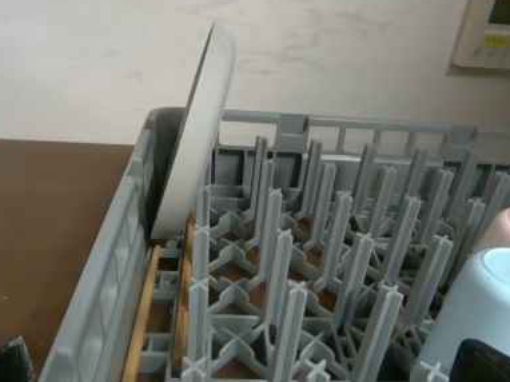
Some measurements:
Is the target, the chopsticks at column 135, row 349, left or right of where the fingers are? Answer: left
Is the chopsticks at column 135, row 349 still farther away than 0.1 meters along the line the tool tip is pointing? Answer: yes
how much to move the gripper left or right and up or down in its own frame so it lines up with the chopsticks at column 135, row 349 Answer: left: 0.065 meters, down: 0.131 meters
